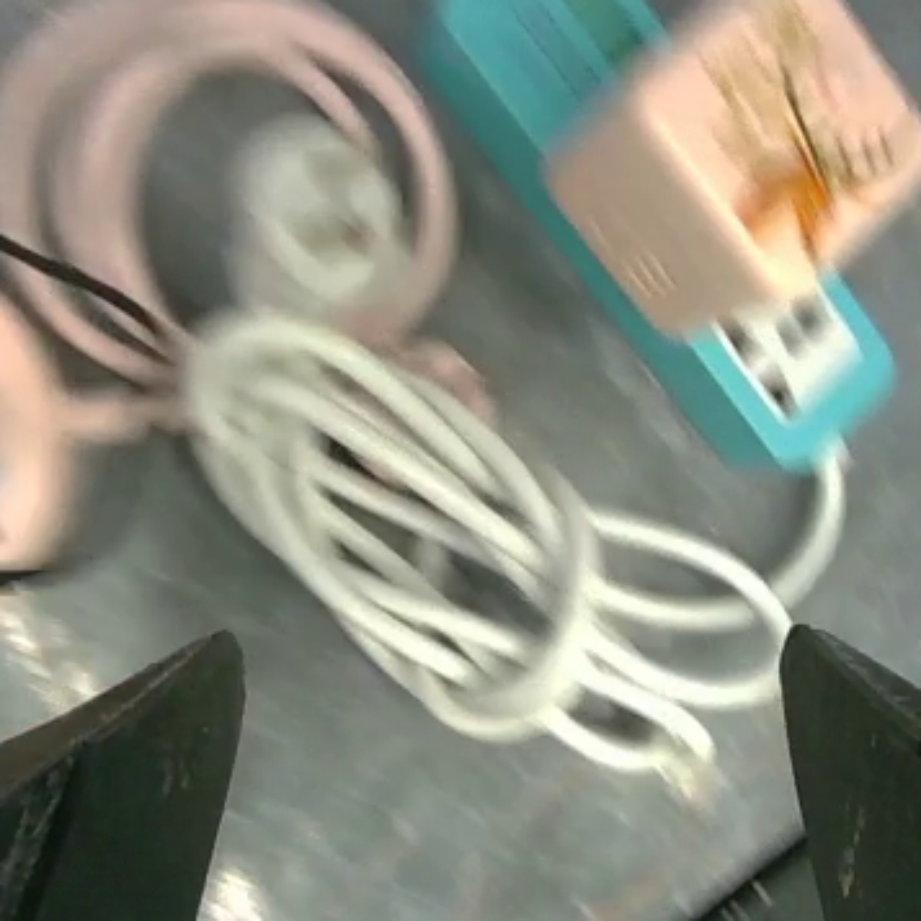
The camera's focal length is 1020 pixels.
The teal power strip at (519,55) doesn't move. Which direction in the frame, up or down, does the plug at (318,246) have to travel to reach it? up
If the robot picked up the teal power strip at (519,55), which horizontal direction would it need to carry it to reach the plug at (318,246)? left
do the fingertips undershoot the plug at (318,246) when the gripper goes 7 cm forward? Answer yes or no. yes
